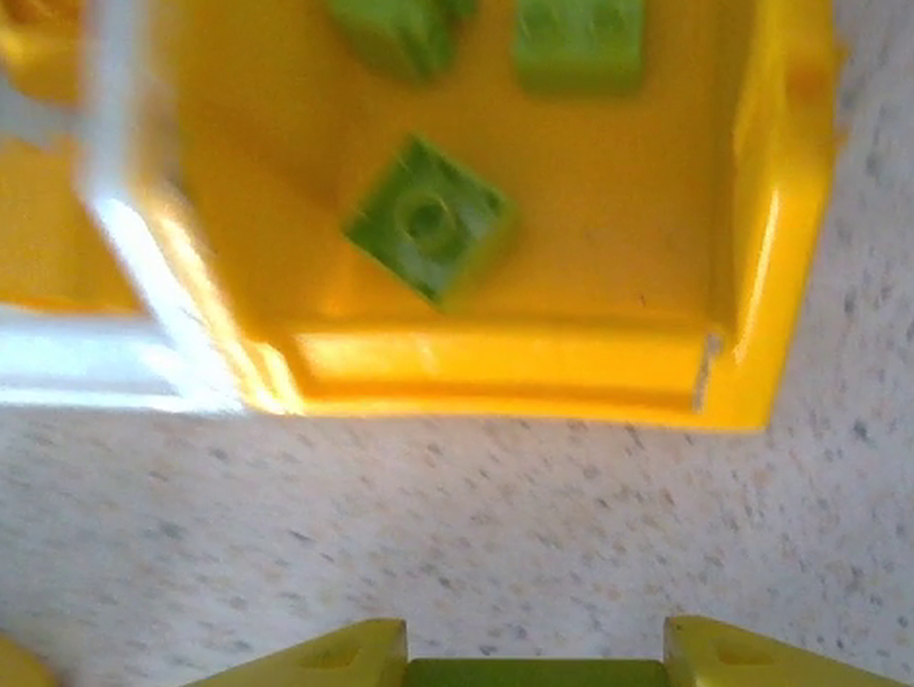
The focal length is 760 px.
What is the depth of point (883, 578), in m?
0.19
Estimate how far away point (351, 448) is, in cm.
21.0
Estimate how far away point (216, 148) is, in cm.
14.7
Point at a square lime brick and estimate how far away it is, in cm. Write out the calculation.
Position in the image: (580, 37)
Opposite edges: (516, 16), (644, 16)
Apparent size = 644 - 516 = 128 px
Physical size ≈ 3.1 cm
Depth = focal length * physical size / apparent size = 760 * 3.1 / 128 = 18.4 cm
